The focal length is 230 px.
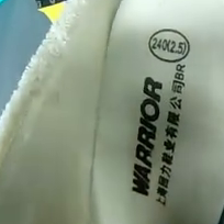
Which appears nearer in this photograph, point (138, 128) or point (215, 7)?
point (215, 7)

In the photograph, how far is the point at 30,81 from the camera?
81mm

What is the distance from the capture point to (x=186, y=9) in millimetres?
78

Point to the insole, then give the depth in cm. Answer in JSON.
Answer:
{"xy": [176, 127], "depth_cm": 8.4}

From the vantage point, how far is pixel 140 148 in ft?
0.308

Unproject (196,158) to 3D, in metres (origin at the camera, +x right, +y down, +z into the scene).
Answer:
(0.031, 0.017, 0.081)

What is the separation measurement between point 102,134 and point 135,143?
1.7cm

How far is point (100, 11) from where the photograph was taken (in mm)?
91

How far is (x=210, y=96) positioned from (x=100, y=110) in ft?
0.157

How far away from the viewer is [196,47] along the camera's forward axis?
0.077m

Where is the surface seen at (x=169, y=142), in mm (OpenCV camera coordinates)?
(22, 12, 86)

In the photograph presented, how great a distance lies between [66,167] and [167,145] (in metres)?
0.043

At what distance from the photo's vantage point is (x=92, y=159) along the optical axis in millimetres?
105

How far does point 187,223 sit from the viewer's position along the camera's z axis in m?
0.084

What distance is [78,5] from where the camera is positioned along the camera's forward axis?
0.281ft

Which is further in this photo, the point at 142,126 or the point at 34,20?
the point at 34,20

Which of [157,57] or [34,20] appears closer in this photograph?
[157,57]

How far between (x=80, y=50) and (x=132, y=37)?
0.021 metres
